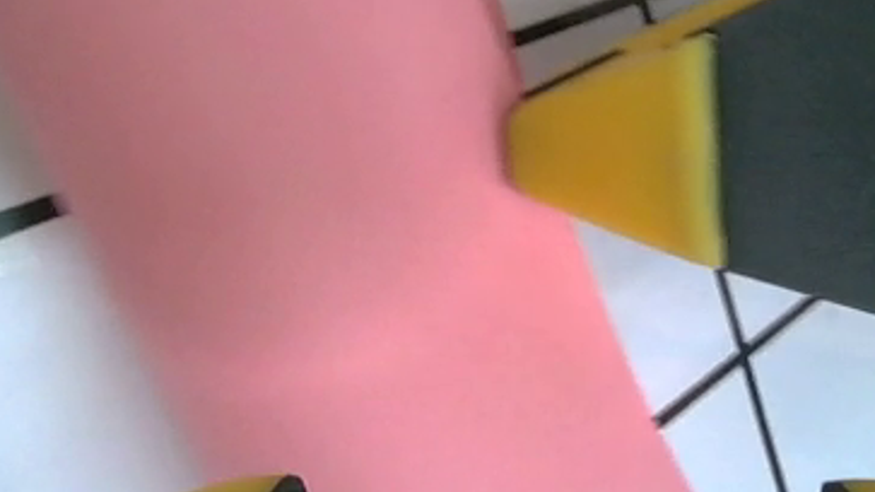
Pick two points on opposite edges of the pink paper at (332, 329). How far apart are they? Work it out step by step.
Actual size ~ 7.7 cm
Edge pixels: (170, 396), (571, 231)
Size in the image = sqrt((571 - 170)**2 + (396 - 231)**2) = 434 px
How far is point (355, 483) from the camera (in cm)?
16.9
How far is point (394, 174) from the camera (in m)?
0.164
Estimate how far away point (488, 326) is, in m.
0.178
